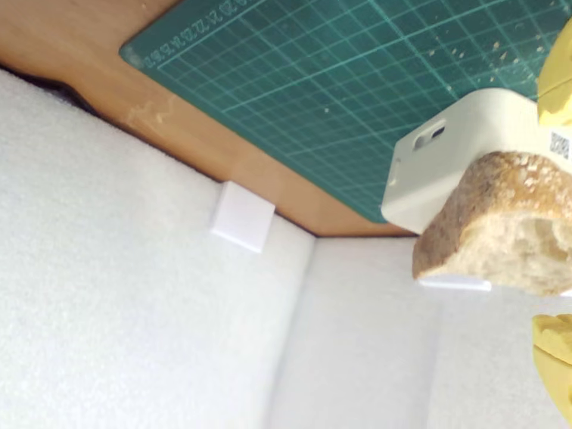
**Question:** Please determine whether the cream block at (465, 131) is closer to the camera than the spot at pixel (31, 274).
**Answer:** yes

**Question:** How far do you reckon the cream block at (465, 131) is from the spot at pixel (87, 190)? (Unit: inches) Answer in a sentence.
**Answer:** The vector from the cream block at (465, 131) to the spot at pixel (87, 190) has a length of 13.6 inches.

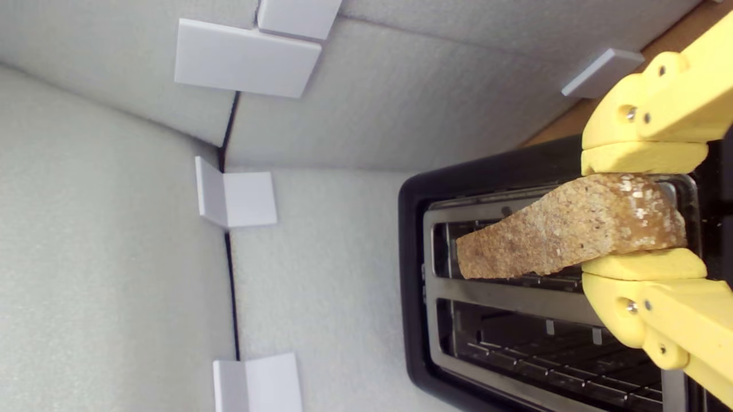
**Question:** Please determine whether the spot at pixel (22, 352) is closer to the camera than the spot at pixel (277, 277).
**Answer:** yes

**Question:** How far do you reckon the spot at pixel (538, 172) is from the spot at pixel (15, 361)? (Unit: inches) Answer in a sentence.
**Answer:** The vector from the spot at pixel (538, 172) to the spot at pixel (15, 361) has a length of 14.6 inches.

